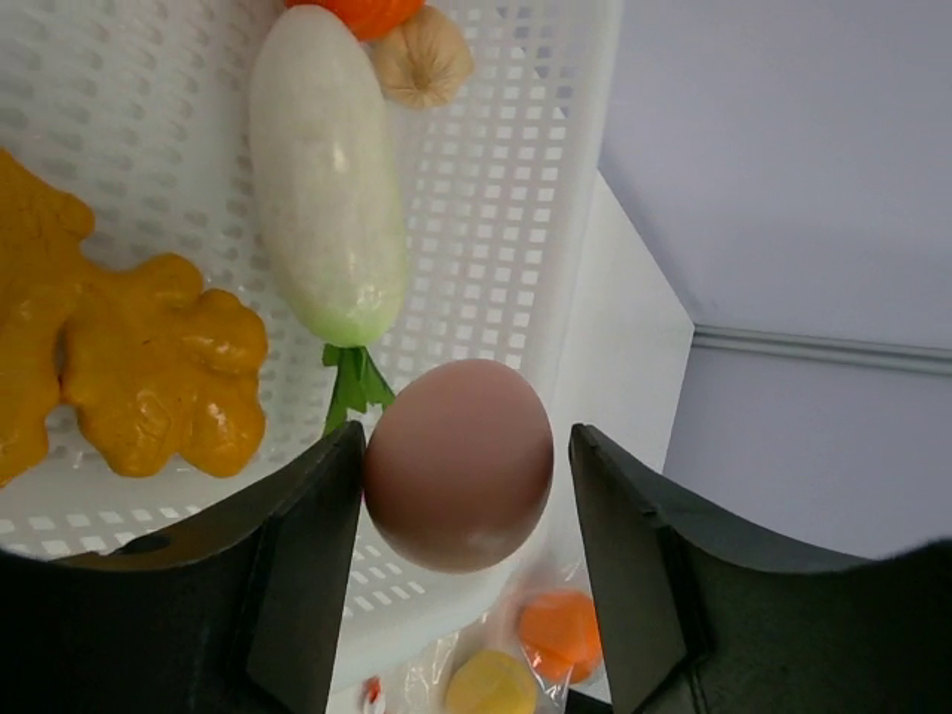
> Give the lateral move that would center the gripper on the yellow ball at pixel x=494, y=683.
Right by 1.4 cm
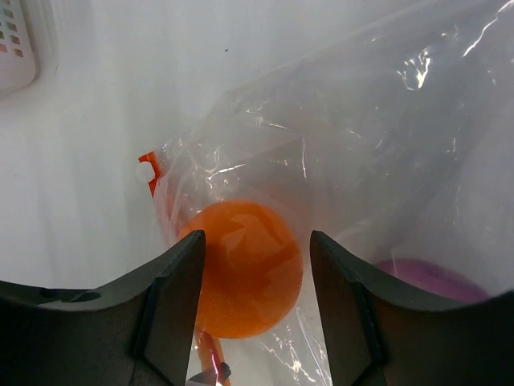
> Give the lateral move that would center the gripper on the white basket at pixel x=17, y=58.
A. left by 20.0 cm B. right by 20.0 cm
A
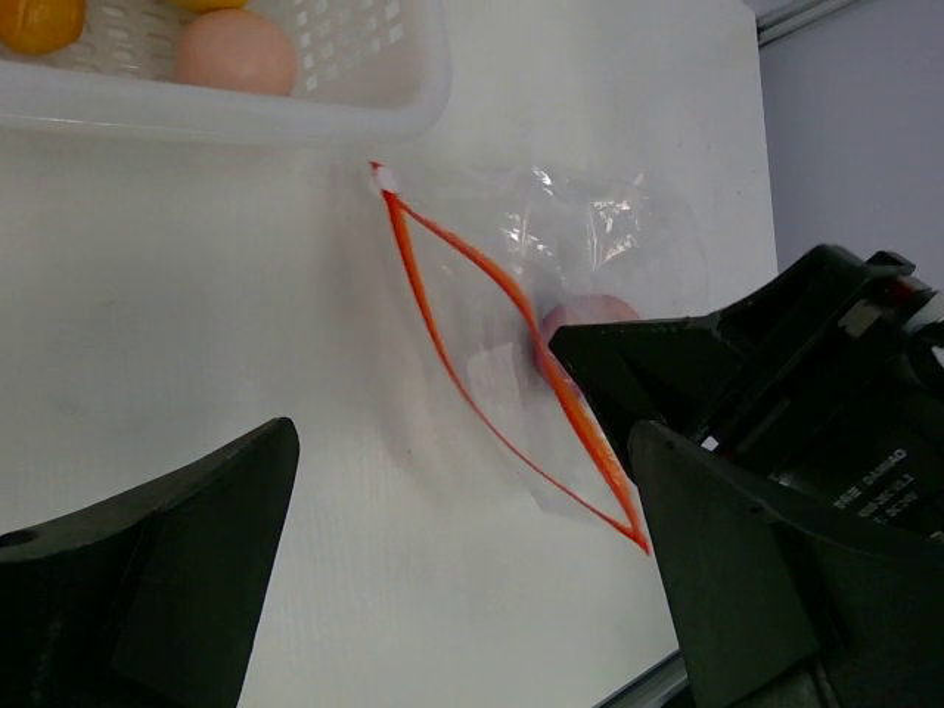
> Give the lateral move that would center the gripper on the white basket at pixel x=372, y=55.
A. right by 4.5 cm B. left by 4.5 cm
B
